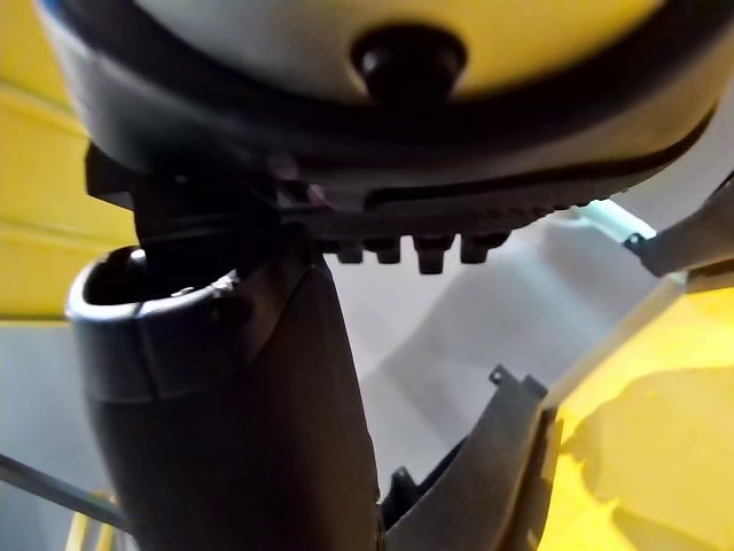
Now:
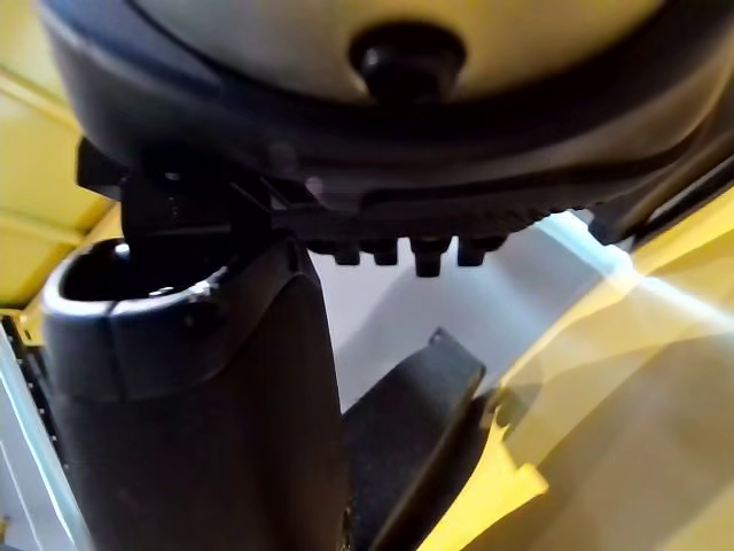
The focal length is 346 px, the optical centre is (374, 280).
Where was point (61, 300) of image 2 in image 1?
on the gripper
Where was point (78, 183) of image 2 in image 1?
on the gripper
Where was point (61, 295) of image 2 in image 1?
on the gripper
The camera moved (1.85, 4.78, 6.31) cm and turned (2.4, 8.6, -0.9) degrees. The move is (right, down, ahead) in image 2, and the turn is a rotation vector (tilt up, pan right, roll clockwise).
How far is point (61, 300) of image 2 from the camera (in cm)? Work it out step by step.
Match in image 1: it moves with the camera, so can't triangulate
Depth ~ 5.0 cm
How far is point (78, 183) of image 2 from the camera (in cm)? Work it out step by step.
Match in image 1: it moves with the camera, so can't triangulate
Depth ~ 7.5 cm
